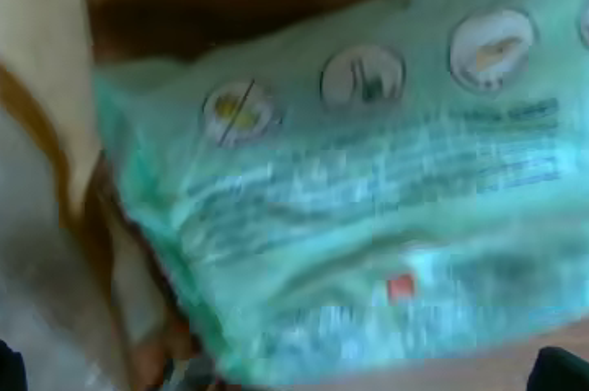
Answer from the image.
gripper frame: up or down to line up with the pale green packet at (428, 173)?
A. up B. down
A
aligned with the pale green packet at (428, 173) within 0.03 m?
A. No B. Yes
A
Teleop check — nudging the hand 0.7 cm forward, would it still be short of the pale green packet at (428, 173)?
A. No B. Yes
B
